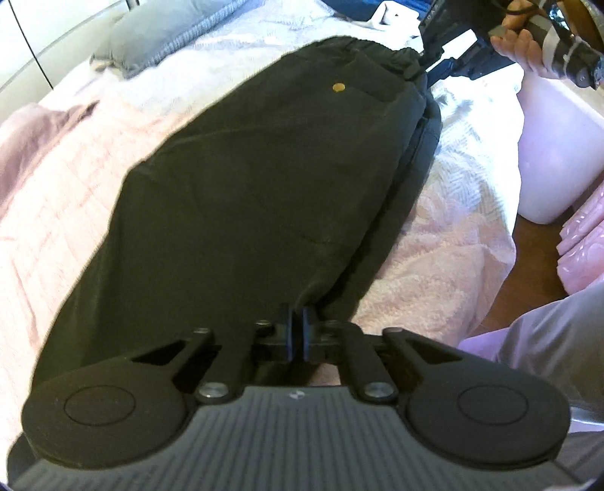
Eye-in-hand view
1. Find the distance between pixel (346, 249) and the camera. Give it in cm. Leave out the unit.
19.2
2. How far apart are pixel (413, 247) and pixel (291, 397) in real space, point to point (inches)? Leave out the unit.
6.5
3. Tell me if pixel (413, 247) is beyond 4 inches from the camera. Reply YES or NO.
YES
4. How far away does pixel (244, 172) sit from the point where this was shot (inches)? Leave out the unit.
9.0
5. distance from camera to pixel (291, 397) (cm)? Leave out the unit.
6.1
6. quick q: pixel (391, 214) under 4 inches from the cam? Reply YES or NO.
NO
